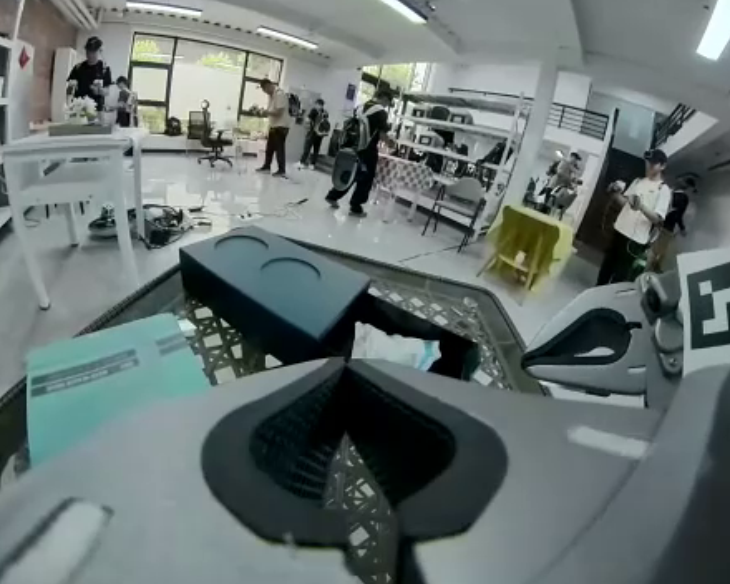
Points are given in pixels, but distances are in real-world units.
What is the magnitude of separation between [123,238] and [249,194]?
2082 millimetres

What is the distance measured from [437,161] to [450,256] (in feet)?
7.050

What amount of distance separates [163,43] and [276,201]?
4.501 meters

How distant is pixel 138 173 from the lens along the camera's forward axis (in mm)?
1092

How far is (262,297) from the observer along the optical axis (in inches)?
10.47

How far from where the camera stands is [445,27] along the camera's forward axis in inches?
89.50

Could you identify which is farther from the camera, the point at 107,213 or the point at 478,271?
the point at 478,271

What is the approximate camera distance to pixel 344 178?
2586 mm

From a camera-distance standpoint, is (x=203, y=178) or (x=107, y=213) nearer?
(x=107, y=213)

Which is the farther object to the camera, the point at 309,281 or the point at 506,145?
the point at 506,145

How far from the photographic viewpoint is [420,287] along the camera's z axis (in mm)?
529

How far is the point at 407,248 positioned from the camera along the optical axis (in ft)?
7.937

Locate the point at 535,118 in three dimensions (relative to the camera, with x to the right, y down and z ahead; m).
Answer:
(2.354, -2.155, 2.532)

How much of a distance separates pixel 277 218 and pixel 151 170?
251.1 cm

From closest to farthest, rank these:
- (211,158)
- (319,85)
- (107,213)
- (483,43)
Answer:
1. (107,213)
2. (483,43)
3. (211,158)
4. (319,85)

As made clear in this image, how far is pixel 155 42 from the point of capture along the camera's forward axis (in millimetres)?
2242

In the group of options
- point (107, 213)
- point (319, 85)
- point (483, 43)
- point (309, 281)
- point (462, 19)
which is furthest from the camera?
point (319, 85)

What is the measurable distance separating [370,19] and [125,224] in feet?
13.806

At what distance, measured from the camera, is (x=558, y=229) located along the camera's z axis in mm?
1579

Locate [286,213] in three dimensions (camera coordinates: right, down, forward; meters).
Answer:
(-0.813, -0.802, 2.414)

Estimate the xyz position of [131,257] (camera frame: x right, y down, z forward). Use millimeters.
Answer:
(-1065, -106, 873)

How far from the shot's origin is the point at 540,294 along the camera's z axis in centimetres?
224.0

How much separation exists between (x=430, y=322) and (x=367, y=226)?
2.422m
